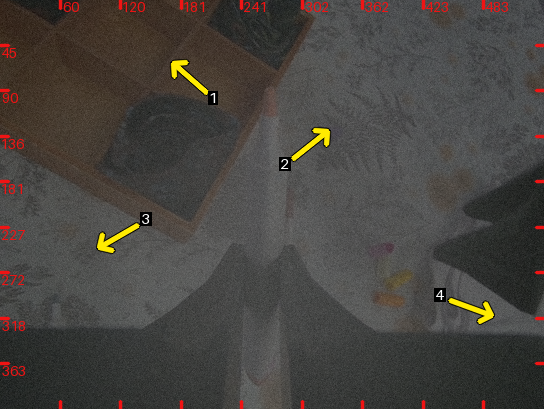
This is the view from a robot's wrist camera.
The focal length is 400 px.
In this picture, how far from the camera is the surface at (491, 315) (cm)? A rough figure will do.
43 cm
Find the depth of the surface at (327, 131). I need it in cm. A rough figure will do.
43 cm
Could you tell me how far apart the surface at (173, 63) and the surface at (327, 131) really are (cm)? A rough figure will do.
17 cm
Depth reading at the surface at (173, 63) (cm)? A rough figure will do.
35 cm
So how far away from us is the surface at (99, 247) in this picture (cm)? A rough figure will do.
33 cm
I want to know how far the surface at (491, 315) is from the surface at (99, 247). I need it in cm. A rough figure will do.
40 cm
